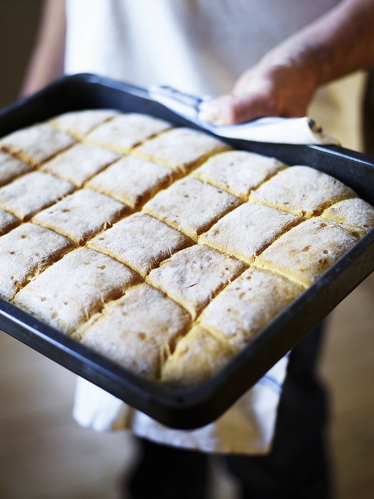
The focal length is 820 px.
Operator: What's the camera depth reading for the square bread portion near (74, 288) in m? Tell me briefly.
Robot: 0.590 meters, roughly.
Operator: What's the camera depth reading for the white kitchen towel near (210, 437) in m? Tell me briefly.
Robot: 0.764 meters, roughly.
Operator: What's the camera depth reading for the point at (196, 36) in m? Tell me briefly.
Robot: 0.834 meters, roughly.
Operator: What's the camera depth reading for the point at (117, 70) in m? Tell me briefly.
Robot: 0.856 meters, roughly.
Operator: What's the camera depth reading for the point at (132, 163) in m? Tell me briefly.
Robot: 0.708 meters, roughly.
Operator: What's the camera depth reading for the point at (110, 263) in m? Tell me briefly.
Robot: 0.608 meters, roughly.
